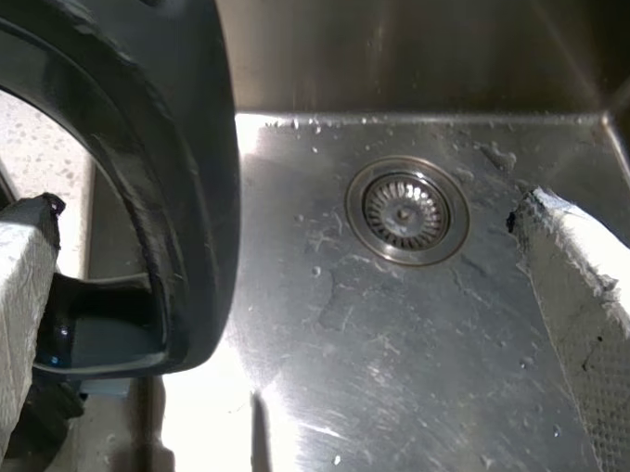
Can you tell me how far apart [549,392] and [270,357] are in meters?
0.232

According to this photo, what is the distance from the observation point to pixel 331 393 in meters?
0.489

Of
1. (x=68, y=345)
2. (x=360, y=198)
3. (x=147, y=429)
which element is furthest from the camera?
(x=360, y=198)

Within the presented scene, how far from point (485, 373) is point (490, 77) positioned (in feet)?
0.886

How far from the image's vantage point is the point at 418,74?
22.44 inches

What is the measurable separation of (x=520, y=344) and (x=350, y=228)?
174mm

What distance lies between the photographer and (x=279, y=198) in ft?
1.836

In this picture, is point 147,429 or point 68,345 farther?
point 147,429

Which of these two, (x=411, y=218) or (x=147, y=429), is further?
(x=411, y=218)

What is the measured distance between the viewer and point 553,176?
0.620 meters

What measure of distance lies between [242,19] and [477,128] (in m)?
0.274

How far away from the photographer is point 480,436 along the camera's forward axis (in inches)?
19.55

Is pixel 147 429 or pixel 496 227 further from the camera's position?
pixel 496 227

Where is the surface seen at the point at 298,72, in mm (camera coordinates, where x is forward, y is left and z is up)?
(542, 16, 145)

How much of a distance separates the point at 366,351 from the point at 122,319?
370 mm

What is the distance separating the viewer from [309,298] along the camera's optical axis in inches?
20.59

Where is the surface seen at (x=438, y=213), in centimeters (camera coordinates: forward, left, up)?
(58.4, -11.3, 2.0)

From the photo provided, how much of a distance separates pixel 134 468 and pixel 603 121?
21.92 inches

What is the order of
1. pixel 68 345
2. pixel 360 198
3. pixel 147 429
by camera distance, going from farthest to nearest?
1. pixel 360 198
2. pixel 147 429
3. pixel 68 345

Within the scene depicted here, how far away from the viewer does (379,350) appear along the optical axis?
0.513 meters

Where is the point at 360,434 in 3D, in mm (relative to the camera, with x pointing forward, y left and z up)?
(480, -34, -156)

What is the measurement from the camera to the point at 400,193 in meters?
0.586

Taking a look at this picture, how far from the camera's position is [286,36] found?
502 mm
